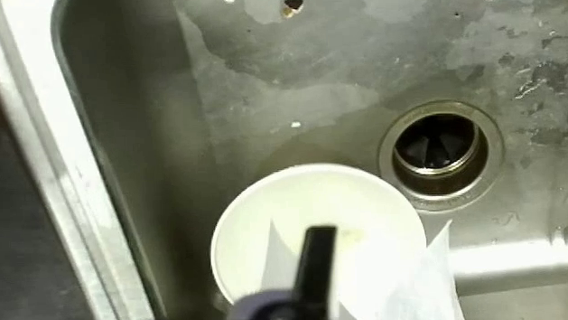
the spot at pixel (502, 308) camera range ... 0.60 m
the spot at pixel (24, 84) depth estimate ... 0.41 m
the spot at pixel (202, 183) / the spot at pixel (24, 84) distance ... 0.21 m
